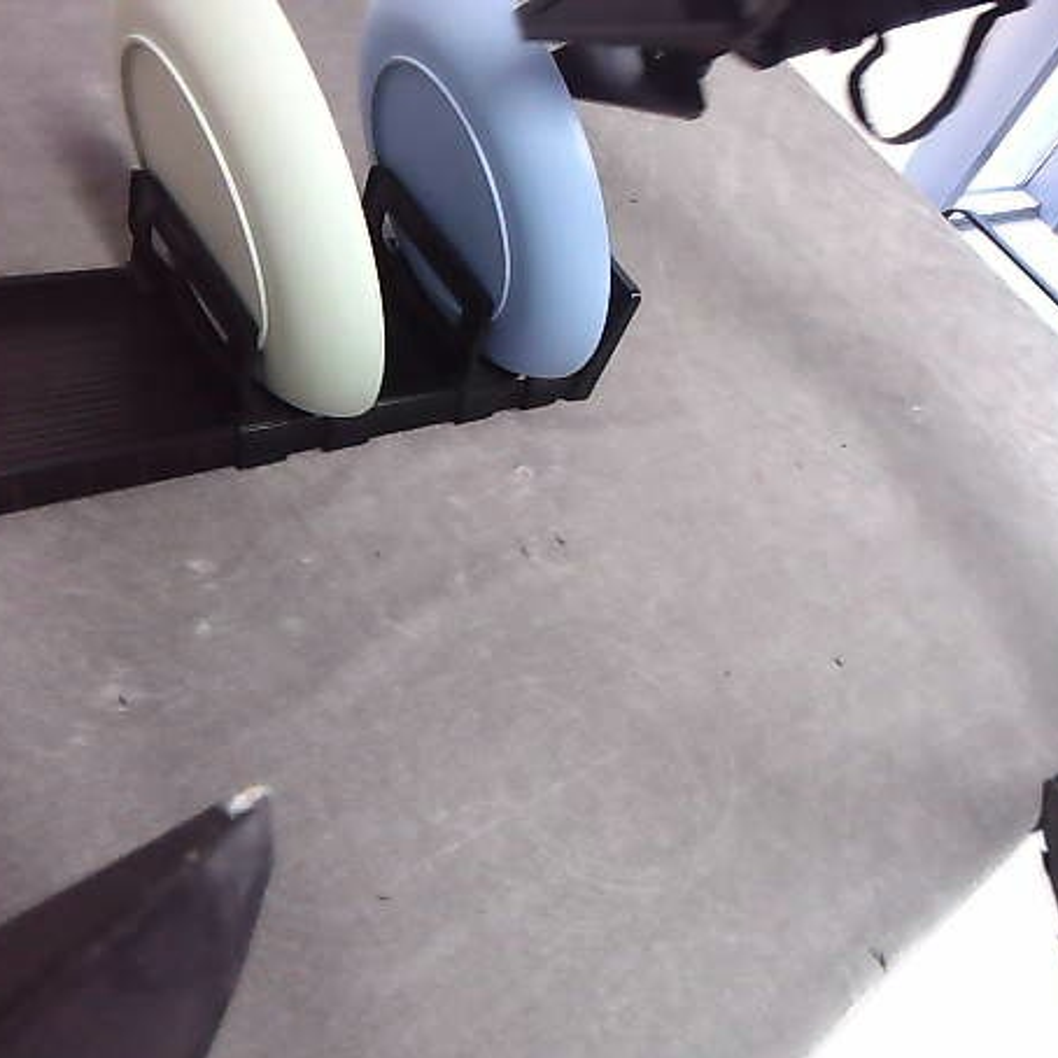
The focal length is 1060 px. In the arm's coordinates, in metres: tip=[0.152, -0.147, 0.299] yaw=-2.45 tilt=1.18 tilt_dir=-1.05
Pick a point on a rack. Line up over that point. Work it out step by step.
Rack: pixel (59, 395)
Going straight down, the gripper lands: below the image
Offset right in the image ≈ -0.175 m
Offset up in the image ≈ 0.307 m
Image right, in the arm's axes = (cos(yaw), sin(yaw)) = (cos(-2.45), sin(-2.45)) = (-0.770, -0.638)
Image up, in the arm's axes = (-sin(yaw), cos(yaw)) = (0.638, -0.770)
Move = offset right * image right + offset up * image up = -0.175 * (-0.770, -0.638) + 0.307 * (0.638, -0.770) = (0.331, -0.125) m
Goal = tip + move = (0.152, -0.147) + (0.331, -0.125) = (0.483, -0.272) m
Distance to move = sqrt(0.331^2 + (-0.125)^2) = 0.354 m
Already lined up (within 0.02 m)? 0.354 >= 0.02, so no
